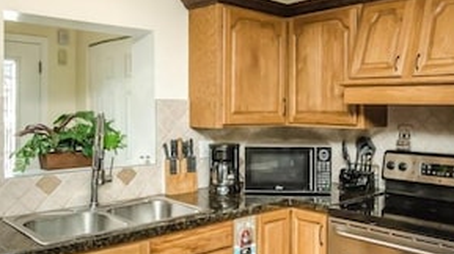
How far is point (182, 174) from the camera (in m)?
2.873
